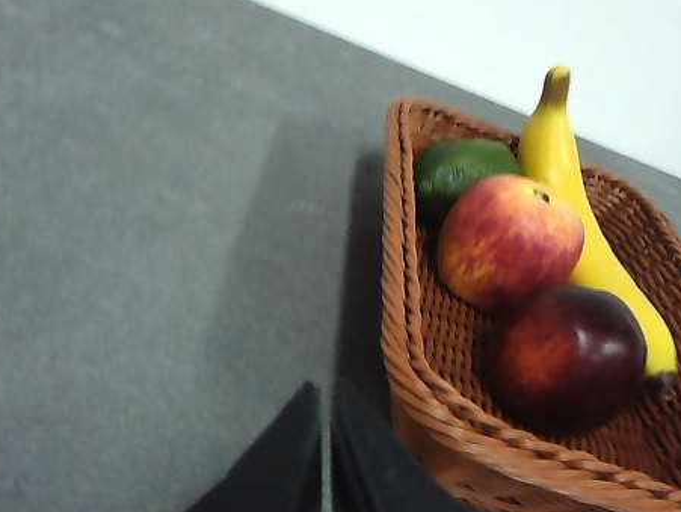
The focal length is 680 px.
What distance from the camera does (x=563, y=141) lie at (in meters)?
0.423

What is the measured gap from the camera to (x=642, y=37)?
69.3 cm

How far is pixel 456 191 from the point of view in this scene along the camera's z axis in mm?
391

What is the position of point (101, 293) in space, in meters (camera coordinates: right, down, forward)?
(-0.100, 0.016, 0.286)

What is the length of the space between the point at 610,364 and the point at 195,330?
6.72 inches

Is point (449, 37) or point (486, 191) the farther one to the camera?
point (449, 37)

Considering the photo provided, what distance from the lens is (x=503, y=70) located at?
2.360 ft

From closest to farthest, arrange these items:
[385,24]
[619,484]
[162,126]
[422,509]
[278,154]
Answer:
[422,509]
[619,484]
[162,126]
[278,154]
[385,24]

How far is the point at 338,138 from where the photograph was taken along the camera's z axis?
0.504 metres

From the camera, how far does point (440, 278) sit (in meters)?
0.375

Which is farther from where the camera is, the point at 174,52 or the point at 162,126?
the point at 174,52

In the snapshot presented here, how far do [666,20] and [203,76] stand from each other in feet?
1.555

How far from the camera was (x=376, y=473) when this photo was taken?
8.9 centimetres

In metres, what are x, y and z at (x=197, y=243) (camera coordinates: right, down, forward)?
(-0.071, -0.006, 0.337)

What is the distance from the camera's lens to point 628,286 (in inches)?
14.75

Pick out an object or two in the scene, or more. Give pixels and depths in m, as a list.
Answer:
- plum (568, 355): 0.283 m
- woven wicker basket (544, 485): 0.223 m

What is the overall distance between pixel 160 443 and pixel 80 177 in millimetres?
159

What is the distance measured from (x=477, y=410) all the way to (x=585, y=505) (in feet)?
0.203
